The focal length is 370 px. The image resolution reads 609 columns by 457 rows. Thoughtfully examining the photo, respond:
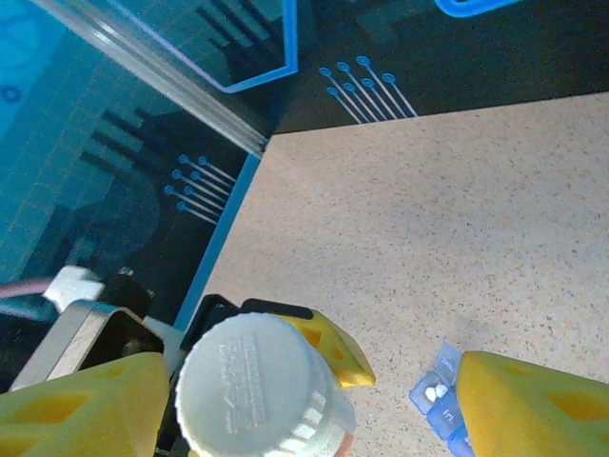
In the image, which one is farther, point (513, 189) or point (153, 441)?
point (513, 189)

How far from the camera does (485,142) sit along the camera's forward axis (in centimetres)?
46.9

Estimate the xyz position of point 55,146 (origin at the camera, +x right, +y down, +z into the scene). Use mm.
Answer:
(-432, -149, 636)

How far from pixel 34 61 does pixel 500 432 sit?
78.9cm

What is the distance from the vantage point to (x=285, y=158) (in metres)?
0.764

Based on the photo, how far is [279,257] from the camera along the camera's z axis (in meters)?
0.651

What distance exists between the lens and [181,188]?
2.598ft

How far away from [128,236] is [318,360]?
2.351ft

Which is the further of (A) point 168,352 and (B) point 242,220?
(B) point 242,220

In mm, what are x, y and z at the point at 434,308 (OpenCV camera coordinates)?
(148, 88, 428)

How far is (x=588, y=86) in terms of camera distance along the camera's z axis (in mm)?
398

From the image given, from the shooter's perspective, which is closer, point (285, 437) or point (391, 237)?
point (285, 437)

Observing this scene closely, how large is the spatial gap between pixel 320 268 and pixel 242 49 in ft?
1.195

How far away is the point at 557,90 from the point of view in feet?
1.375

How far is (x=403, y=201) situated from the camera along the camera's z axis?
52.0cm

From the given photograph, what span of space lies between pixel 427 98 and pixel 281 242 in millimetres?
329

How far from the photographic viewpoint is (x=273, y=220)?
0.705m

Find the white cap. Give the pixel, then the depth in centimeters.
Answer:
(252, 386), 9.9 centimeters
